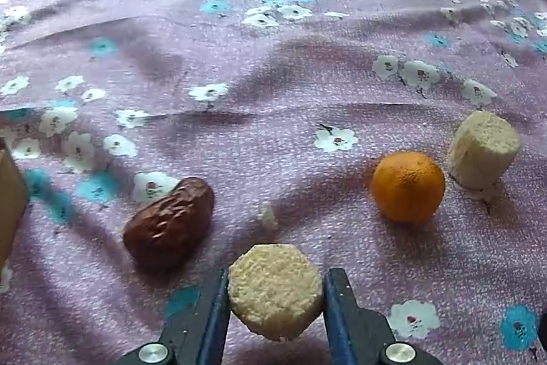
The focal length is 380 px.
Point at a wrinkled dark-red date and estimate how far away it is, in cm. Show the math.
Location: (169, 224)
Endpoints: (155, 200), (192, 254)
Apparent size = sqrt((192 - 155)**2 + (254 - 200)**2) = 65 px
Real size ~ 2.7 cm
Distance from the camera = focal length * real size / apparent size = 380 * 2.7 / 65 = 15.8 cm
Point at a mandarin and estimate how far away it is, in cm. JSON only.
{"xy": [407, 186], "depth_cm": 15.7}
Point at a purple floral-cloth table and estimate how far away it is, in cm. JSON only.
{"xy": [278, 58], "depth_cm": 24.1}
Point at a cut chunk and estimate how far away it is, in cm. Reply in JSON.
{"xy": [483, 148], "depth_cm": 16.6}
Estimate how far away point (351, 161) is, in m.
0.19
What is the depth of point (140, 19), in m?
0.28
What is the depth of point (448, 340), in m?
0.14
